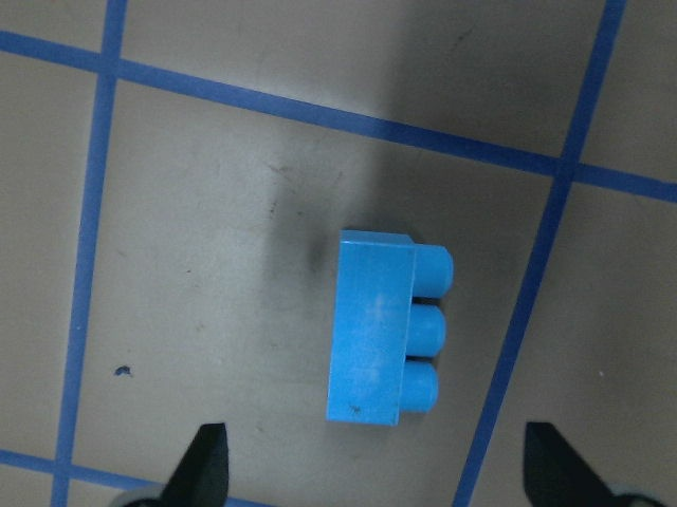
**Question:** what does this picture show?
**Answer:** it shows a blue block with three round studs along one side, sitting on a grey-brown surface with a grid of darker blue lines, with dark blurry gripper tips at the bottom.

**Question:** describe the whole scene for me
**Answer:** a single bright blue toy brick lies on its side near the middle of a dull grey-brown surface, its three studs pointing right. darker blue lines cross the surface in a slightly tilted grid, and there are a few small marks and scuffs on it. two dark, out-of-focus gripper fingers poke in at the bottom edge.

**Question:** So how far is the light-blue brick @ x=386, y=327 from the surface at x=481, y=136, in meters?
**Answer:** 0.108

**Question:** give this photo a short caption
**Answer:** a bright blue toy brick lying on its side on a surface marked with blue lines.

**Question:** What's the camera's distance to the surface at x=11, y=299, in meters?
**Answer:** 0.272

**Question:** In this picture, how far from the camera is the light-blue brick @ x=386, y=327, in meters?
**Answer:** 0.240

